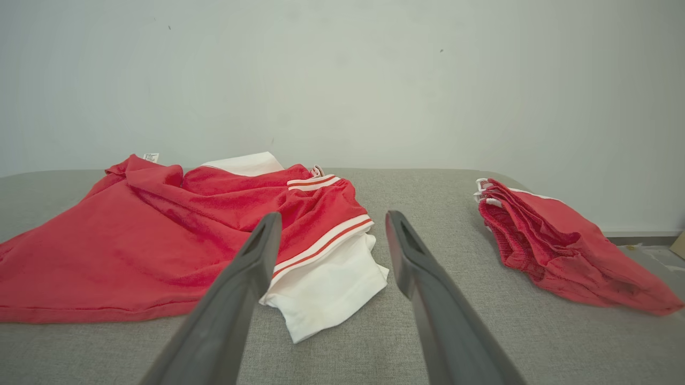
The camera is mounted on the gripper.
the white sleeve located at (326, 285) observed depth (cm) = 22.7
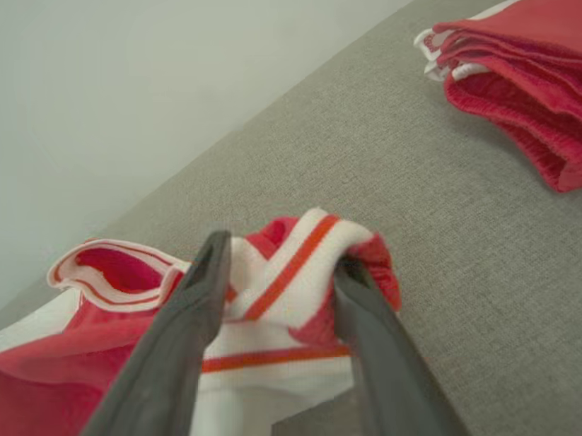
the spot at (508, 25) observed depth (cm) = 16.5
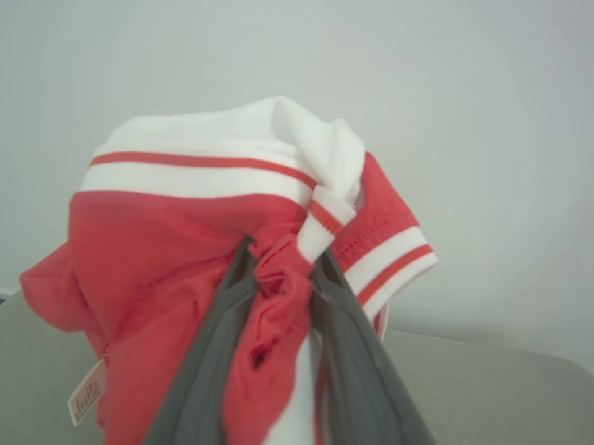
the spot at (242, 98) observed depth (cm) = 43.3
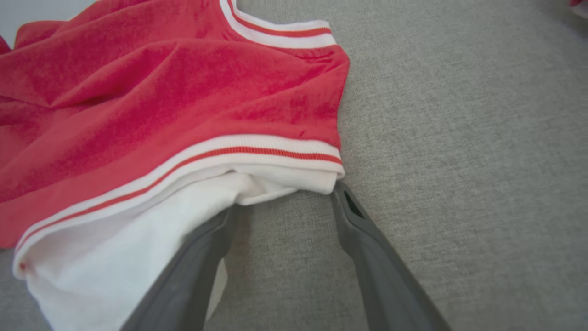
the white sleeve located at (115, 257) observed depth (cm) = 9.7
